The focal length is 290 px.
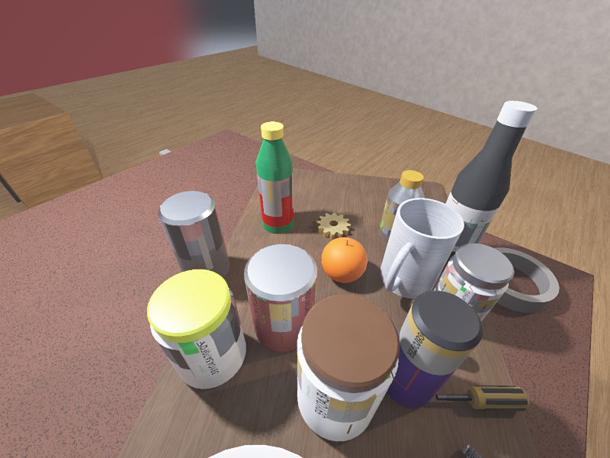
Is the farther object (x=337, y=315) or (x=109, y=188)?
(x=109, y=188)

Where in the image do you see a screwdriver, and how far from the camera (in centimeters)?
(492,398), 28.7 centimeters

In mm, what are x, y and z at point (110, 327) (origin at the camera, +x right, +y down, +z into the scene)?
(-241, 122, 361)

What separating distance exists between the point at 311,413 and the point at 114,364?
23.3cm

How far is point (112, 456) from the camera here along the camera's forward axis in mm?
265

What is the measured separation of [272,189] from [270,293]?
201 millimetres

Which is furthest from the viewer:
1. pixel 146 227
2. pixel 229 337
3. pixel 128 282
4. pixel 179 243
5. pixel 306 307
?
pixel 146 227

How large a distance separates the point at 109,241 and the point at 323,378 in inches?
17.23

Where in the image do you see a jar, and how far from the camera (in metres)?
(345,365), 0.199 metres

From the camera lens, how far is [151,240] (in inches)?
18.75

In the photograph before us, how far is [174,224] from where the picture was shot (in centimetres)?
32.5

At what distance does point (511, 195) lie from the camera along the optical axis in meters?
1.852

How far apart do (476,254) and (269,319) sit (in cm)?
23.8

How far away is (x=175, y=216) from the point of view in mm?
330

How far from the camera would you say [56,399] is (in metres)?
0.300

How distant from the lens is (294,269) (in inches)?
11.41

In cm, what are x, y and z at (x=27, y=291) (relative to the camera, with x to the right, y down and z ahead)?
(-38.2, 8.5, 39.8)

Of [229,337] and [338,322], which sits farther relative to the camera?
[229,337]

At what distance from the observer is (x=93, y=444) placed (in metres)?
0.272

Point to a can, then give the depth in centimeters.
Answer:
(280,294), 26.8 centimeters
